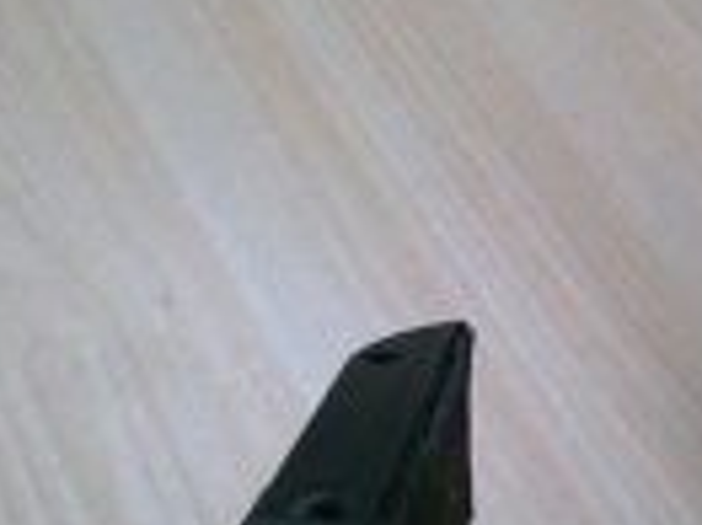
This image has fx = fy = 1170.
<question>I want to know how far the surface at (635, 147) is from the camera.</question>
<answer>0.177 m</answer>
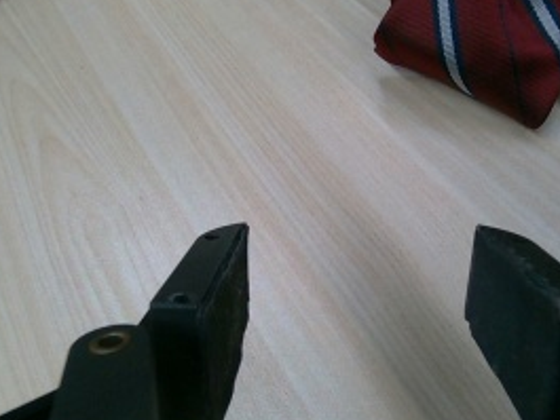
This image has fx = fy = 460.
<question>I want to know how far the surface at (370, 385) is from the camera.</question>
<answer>0.143 m</answer>
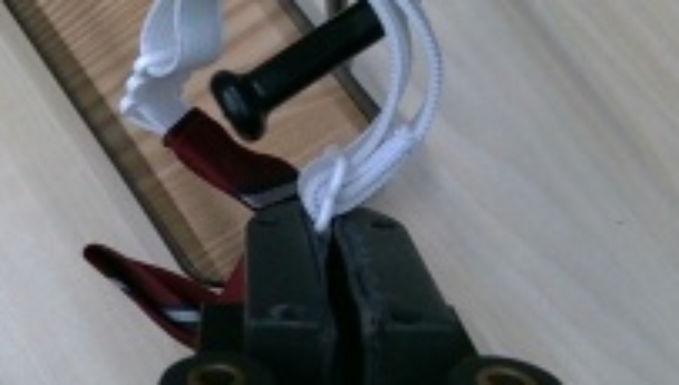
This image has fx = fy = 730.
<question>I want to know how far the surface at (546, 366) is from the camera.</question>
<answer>0.307 m</answer>
